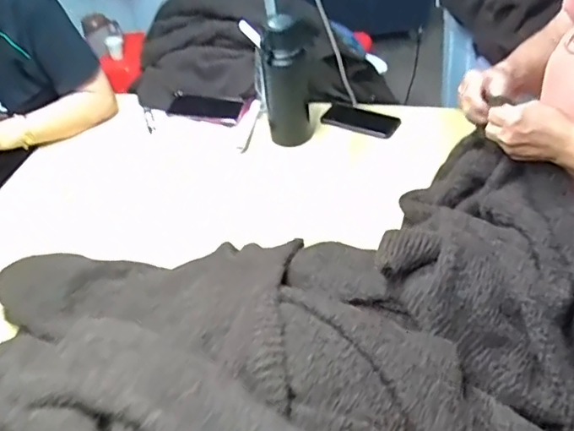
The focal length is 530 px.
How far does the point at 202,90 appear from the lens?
1173mm

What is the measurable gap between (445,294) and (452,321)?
34 millimetres

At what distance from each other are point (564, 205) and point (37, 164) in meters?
0.990

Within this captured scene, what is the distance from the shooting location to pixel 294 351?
50.8 cm

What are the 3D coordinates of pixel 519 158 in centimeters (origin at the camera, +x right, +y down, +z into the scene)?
(29.1, -7.1, 65.8)

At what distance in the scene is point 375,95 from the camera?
4.283 ft

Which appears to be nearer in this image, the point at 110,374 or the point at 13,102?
the point at 110,374

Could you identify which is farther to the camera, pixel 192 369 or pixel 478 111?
pixel 478 111

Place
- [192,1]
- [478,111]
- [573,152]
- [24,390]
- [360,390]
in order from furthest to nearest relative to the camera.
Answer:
[192,1]
[478,111]
[573,152]
[360,390]
[24,390]

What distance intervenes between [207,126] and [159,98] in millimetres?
147

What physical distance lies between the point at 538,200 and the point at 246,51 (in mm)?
736

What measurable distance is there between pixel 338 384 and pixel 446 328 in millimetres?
161

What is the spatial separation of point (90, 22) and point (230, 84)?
95.7 centimetres

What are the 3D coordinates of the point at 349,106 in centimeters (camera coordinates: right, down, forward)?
(13.6, -23.5, 114.0)

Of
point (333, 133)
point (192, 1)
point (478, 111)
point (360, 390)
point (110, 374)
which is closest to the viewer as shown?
point (110, 374)

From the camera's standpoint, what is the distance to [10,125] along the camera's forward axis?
3.488 feet

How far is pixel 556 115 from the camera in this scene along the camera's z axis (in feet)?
2.021

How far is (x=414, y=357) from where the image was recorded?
1.606 ft

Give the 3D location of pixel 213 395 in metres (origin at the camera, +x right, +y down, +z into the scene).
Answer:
(-0.056, 0.137, 0.401)

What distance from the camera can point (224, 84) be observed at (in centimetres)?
115.4

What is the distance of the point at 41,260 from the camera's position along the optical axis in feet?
2.749

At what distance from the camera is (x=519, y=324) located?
1.938 ft

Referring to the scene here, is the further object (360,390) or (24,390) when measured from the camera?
(360,390)
